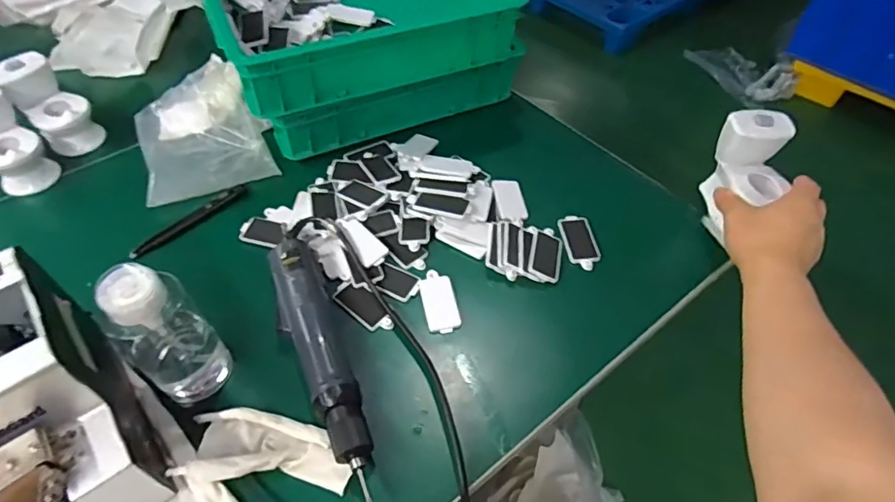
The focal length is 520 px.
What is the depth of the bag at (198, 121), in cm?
65.8
